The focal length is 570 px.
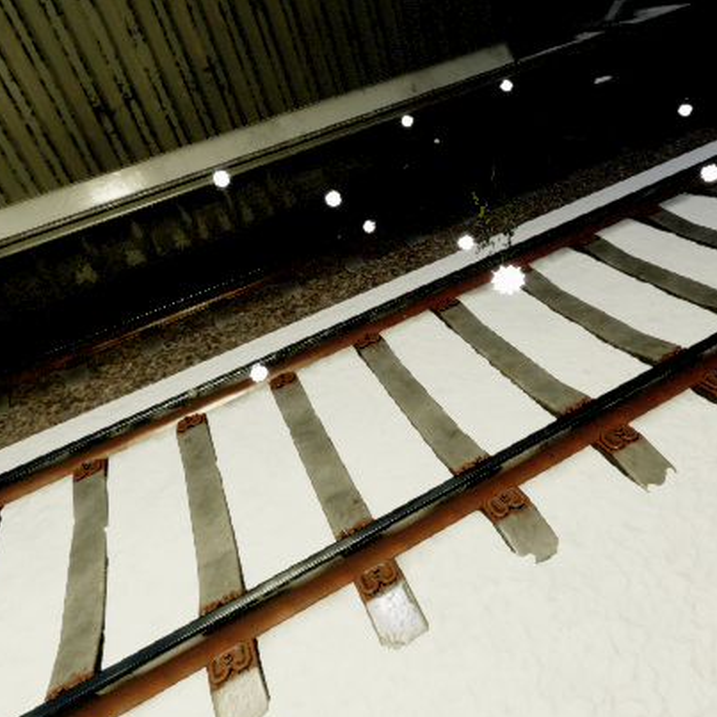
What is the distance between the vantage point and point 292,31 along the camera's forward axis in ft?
17.7

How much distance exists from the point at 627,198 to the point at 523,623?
4184 mm

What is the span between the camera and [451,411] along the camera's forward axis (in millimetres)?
3947

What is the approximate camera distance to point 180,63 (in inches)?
206

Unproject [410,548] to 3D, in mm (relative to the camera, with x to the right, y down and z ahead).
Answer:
(280, 974, 3031)

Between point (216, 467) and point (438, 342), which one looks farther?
point (438, 342)

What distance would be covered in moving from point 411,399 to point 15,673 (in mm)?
2685

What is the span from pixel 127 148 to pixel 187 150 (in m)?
0.54

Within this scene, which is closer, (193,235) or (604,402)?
(604,402)

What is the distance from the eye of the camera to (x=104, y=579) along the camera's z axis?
11.9 ft

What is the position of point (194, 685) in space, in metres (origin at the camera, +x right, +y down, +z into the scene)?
(-0.75, 1.51, 2.88)

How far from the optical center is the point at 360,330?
191 inches

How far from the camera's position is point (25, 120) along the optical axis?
5089mm

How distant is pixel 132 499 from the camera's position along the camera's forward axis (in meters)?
4.18

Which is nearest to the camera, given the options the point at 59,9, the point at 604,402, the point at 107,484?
the point at 604,402

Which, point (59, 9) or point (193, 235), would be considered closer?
point (59, 9)

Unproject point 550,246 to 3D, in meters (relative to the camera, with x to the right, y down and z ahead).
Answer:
(1.81, -1.06, 5.13)

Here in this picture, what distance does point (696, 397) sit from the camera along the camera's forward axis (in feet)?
10.9

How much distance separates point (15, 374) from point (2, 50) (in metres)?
3.11

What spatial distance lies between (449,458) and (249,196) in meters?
3.74

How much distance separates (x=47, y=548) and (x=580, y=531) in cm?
336

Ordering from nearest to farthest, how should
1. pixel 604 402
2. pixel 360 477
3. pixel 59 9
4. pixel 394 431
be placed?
pixel 604 402 → pixel 360 477 → pixel 394 431 → pixel 59 9

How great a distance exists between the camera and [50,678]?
313cm
